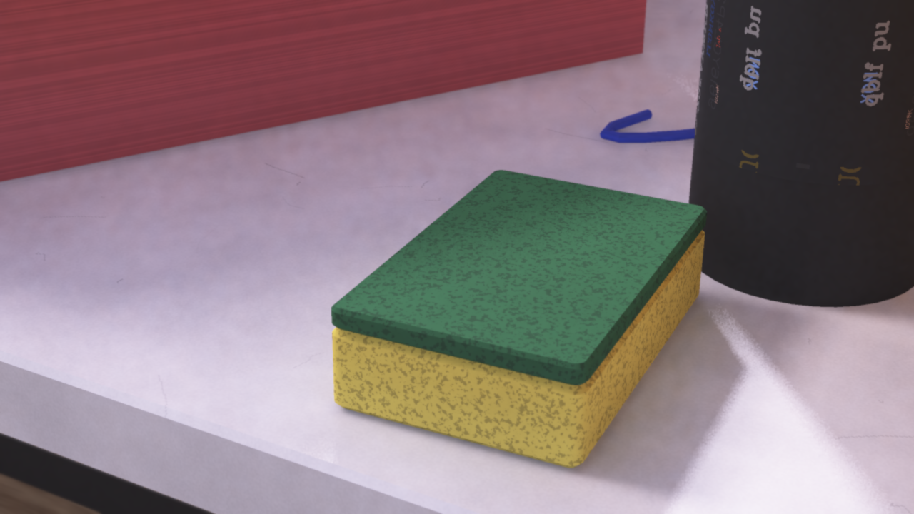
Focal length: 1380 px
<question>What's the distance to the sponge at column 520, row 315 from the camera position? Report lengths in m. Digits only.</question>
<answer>0.35</answer>
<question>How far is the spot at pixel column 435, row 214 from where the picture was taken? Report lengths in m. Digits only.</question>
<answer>0.48</answer>
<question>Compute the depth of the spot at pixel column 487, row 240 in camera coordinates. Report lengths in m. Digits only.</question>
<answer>0.39</answer>
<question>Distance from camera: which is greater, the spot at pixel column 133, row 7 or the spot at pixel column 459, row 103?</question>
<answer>spot at pixel column 459, row 103</answer>
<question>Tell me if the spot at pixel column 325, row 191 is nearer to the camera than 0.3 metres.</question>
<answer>no</answer>
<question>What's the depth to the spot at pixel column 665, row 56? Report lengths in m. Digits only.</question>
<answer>0.65</answer>
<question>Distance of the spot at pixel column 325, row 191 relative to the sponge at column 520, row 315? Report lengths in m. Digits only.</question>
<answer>0.17</answer>
